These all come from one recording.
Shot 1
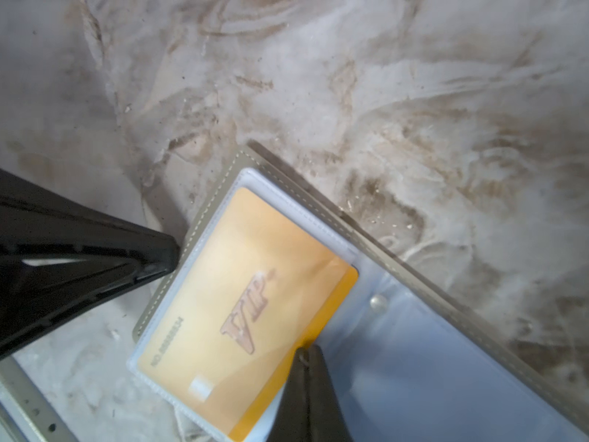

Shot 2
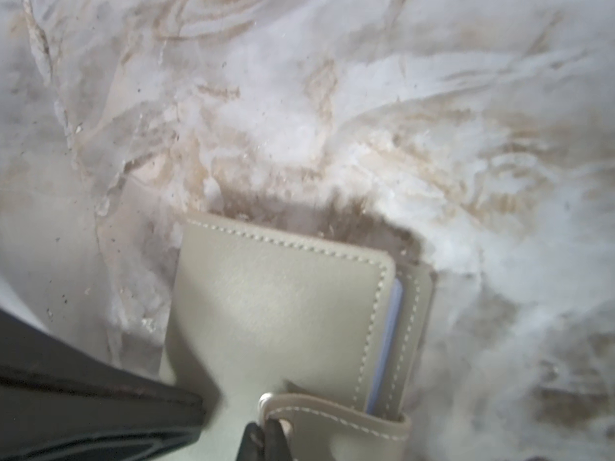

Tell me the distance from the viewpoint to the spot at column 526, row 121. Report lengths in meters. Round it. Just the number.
0.10
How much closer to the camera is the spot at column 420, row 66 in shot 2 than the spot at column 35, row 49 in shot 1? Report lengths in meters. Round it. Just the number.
0.04
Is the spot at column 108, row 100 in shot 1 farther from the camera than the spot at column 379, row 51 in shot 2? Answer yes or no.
yes
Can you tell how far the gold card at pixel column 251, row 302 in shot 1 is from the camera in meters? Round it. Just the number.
0.10
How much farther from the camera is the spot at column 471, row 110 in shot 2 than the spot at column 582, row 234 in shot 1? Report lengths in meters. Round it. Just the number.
0.03
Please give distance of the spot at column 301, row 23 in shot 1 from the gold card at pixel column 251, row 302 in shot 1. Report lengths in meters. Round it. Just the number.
0.11
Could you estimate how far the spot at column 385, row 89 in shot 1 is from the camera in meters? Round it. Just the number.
0.09
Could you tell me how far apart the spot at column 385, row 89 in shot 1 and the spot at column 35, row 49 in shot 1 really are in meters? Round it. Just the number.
0.20
